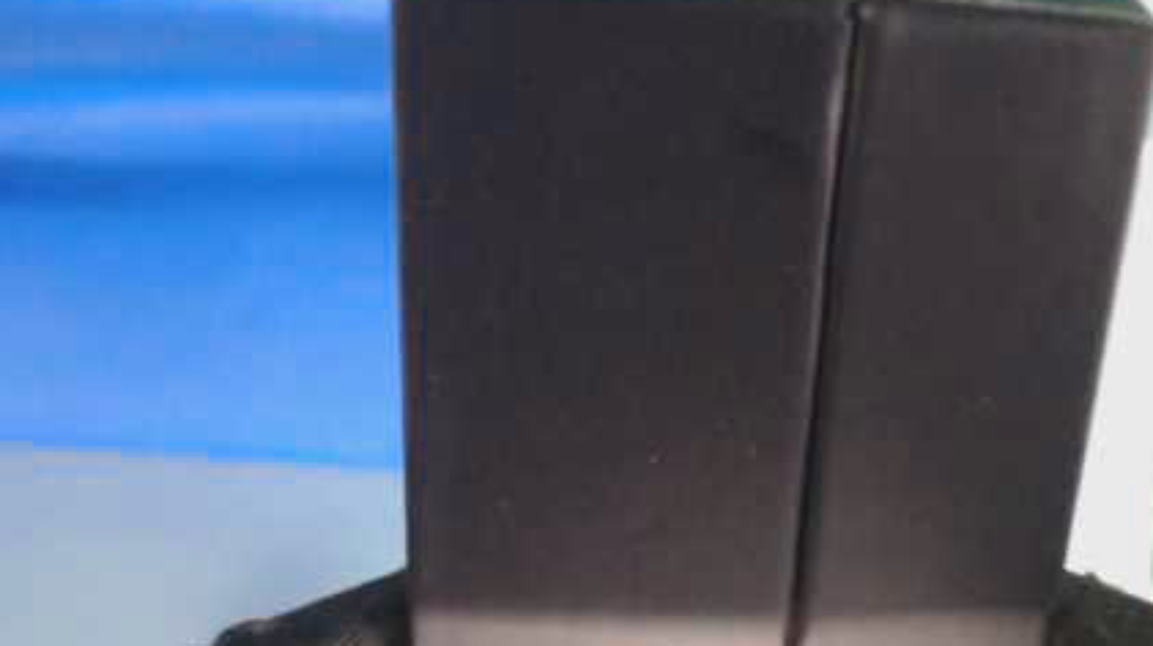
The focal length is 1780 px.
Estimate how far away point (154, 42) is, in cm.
35.0
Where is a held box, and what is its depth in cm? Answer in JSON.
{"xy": [762, 559], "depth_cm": 12.2}
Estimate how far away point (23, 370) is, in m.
0.383
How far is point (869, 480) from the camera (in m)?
0.119
